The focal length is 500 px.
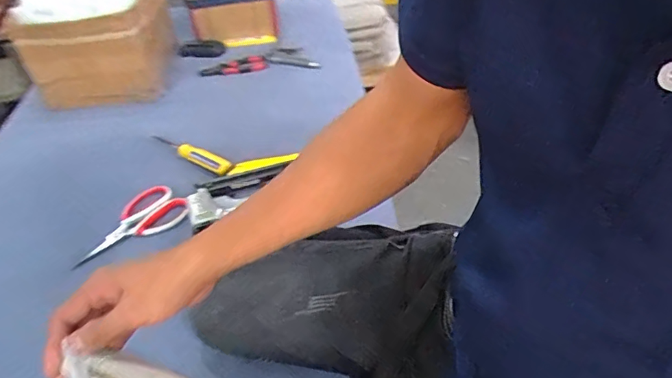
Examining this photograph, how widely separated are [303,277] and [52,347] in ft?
0.767

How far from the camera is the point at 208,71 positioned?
1.120 m

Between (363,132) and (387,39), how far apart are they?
2082 millimetres

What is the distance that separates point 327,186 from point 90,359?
0.764 ft

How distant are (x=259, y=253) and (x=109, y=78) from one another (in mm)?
672

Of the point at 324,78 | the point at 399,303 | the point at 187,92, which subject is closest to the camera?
the point at 399,303

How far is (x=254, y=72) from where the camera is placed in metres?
1.112

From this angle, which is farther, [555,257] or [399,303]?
[399,303]

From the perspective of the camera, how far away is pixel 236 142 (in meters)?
1.070

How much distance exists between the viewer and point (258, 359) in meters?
0.576

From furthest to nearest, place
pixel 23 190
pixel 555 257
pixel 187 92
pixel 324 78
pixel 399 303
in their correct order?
pixel 324 78 → pixel 187 92 → pixel 23 190 → pixel 399 303 → pixel 555 257

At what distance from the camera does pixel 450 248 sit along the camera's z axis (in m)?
0.516

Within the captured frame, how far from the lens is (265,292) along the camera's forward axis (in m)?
0.533

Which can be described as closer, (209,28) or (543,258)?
(543,258)

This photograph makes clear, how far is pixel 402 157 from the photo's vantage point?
0.417m

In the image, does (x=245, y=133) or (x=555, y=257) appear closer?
(x=555, y=257)

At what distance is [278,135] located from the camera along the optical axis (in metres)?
1.129

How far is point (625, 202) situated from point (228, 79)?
3.222 ft

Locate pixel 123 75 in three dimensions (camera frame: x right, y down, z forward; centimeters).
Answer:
(-41.1, -21.9, 96.3)

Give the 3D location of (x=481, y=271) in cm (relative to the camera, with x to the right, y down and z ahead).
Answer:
(11.4, 6.4, 38.9)

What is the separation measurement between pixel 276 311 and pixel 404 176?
21.8cm

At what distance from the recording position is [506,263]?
345mm

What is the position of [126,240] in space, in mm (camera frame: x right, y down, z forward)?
(-318, 79, 759)
